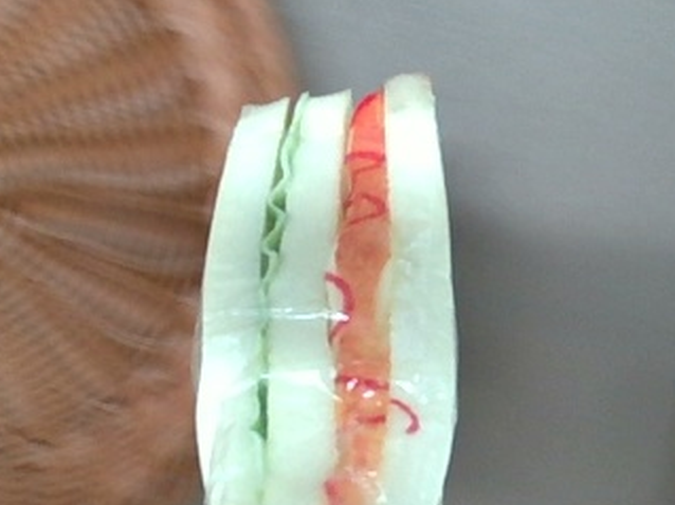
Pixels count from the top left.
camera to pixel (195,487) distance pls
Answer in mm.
264 millimeters
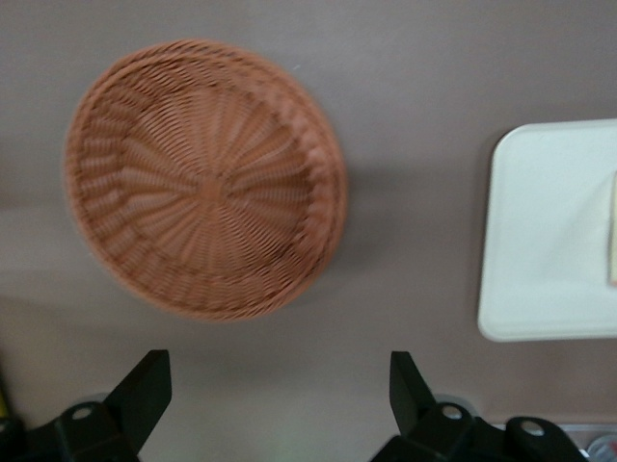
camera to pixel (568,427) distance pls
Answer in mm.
529 millimeters
